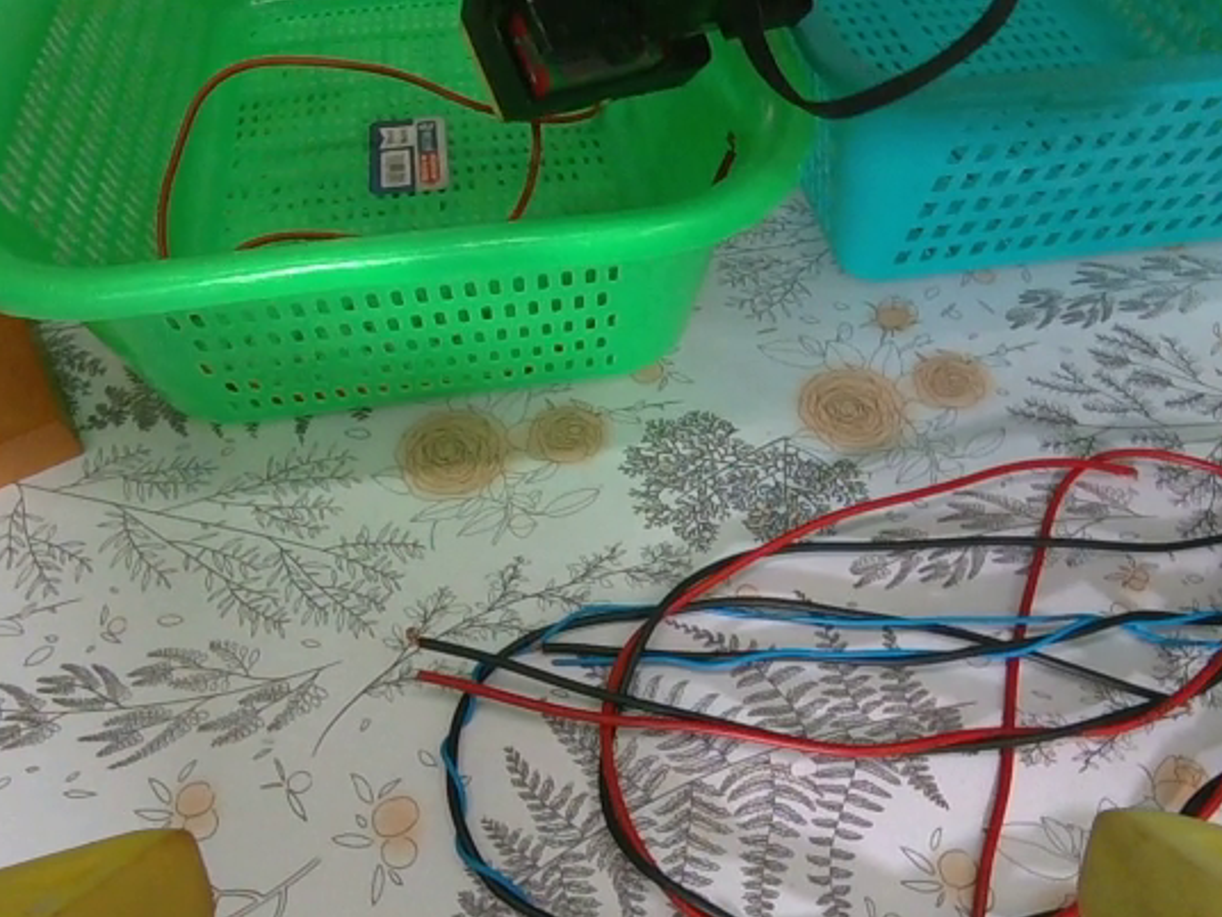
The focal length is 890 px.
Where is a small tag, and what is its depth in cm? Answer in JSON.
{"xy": [406, 149], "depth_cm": 40.5}
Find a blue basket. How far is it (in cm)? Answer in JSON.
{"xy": [1127, 117], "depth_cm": 28.4}
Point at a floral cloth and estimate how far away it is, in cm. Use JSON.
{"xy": [158, 635], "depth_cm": 27.8}
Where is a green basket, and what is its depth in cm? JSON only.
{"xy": [62, 92], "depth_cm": 29.8}
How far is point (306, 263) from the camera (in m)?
0.226
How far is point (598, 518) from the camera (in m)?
0.302
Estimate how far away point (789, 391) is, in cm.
33.4
